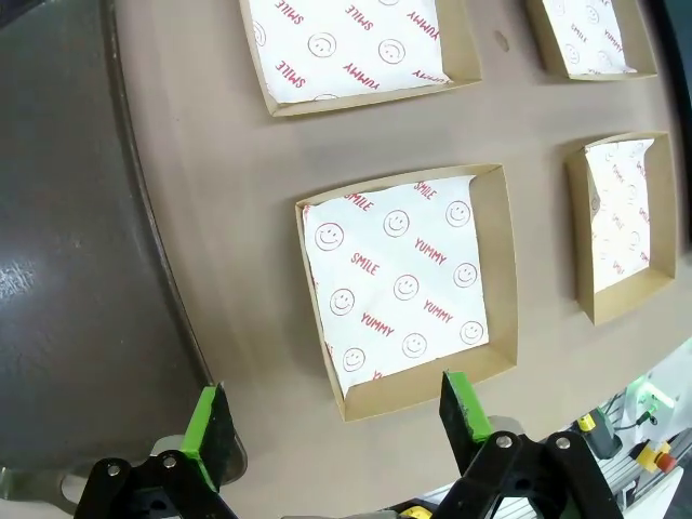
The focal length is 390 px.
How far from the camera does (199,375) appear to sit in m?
0.240

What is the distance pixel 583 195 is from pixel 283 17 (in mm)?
240

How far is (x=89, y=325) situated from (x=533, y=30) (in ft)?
1.265

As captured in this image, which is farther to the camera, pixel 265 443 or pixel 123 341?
pixel 265 443

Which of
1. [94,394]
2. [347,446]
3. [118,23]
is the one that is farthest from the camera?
[347,446]

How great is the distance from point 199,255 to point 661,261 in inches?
16.00

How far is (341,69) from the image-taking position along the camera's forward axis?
22.1cm

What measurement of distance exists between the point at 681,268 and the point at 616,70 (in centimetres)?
23.9

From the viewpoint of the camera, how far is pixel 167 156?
213mm

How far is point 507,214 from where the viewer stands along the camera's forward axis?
0.234 m

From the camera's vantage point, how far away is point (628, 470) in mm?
628

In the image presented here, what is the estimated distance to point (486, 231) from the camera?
0.834 ft

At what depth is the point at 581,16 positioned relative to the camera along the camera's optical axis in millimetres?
241

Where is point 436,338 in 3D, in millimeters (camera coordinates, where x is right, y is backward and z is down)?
(65, -273, 54)

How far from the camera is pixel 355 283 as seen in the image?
0.827 ft

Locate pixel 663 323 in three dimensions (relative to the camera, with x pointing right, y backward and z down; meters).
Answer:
(0.361, -0.337, 0.068)

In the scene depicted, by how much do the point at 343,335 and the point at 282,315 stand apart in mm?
43

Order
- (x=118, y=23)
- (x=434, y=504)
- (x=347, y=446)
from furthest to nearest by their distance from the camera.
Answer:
(x=434, y=504), (x=347, y=446), (x=118, y=23)

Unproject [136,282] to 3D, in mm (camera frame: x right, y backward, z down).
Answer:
(-130, -220, 11)

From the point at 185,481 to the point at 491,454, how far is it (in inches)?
3.02

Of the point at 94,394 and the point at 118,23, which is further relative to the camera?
the point at 94,394

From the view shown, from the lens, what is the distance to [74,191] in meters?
0.201

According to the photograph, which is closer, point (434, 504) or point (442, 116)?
point (442, 116)
